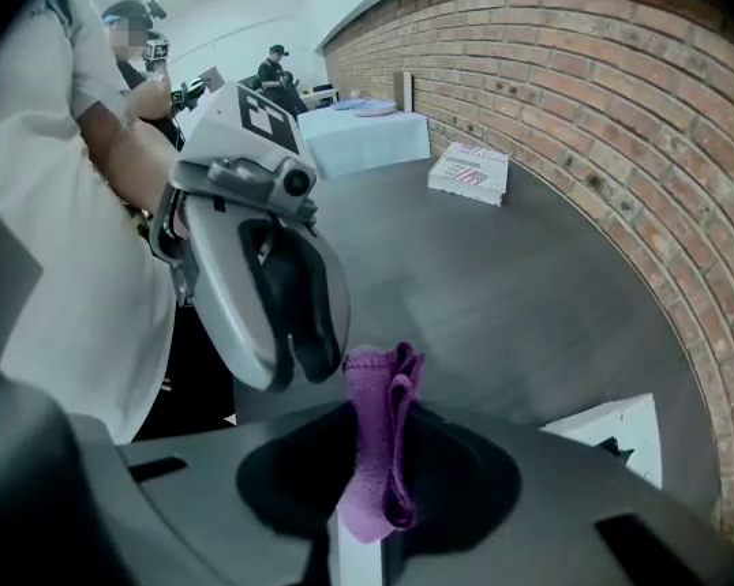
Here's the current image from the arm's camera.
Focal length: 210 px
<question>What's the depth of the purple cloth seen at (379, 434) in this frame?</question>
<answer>8.3 cm</answer>
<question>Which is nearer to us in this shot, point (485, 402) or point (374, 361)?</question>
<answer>point (374, 361)</answer>
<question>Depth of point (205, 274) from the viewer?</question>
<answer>7.0 cm</answer>
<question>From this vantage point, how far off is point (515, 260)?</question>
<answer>30.0 cm</answer>
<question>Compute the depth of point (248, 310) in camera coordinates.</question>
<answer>7.1 cm</answer>
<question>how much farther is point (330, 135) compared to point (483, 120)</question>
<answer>28.9 cm</answer>
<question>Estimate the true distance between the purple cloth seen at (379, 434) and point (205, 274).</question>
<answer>10.1 cm</answer>
